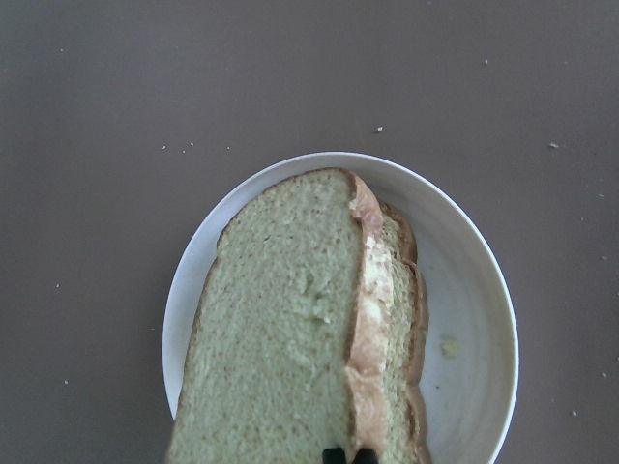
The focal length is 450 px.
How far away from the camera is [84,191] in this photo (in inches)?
15.10

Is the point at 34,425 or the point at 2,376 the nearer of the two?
the point at 34,425

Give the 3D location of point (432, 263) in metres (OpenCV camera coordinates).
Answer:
(0.063, 0.017, 0.232)

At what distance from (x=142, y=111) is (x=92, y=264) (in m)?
0.131

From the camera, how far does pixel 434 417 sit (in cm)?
21.9

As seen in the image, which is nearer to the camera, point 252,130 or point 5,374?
point 252,130

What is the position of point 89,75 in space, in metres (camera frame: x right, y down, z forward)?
(-0.203, -0.142, 0.410)

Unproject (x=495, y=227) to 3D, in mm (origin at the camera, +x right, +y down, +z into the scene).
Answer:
(93, -1, 224)

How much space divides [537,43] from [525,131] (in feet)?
0.156

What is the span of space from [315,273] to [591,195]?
0.135m

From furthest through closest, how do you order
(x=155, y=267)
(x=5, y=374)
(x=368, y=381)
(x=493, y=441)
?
(x=5, y=374) > (x=155, y=267) > (x=493, y=441) > (x=368, y=381)

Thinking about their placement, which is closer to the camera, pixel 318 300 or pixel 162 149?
pixel 318 300

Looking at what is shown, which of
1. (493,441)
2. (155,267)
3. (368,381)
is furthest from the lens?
(155,267)

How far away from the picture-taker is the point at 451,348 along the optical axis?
8.71 inches

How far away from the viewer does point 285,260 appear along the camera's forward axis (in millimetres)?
191

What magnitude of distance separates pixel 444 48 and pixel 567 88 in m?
0.069

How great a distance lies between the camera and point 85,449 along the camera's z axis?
0.333m

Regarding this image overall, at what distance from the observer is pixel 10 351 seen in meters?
0.395

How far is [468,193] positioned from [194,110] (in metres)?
0.212

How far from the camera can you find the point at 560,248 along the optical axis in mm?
210

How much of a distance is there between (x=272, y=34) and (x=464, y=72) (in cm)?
14.1

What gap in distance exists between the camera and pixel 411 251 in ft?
0.749

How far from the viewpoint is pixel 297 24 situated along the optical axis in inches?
12.03
